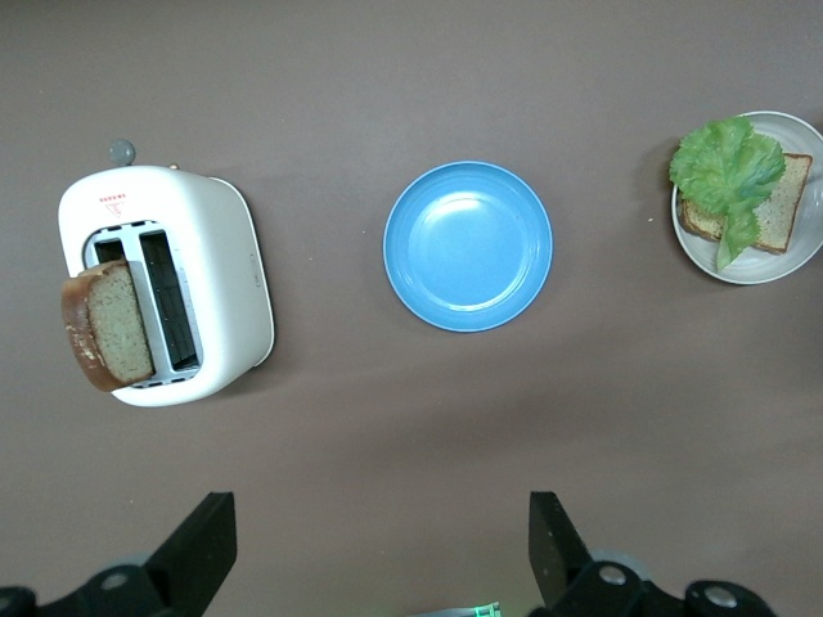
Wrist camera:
Operator: If I slice the image with a vertical cut through the gripper, which piece, right or left, would not contain the toaster?
A) left
B) right
Robot: B) right
Operator: If every pixel's y were replaced by height minus y, which side would the toaster land on, right or left?
A) right
B) left
Robot: B) left
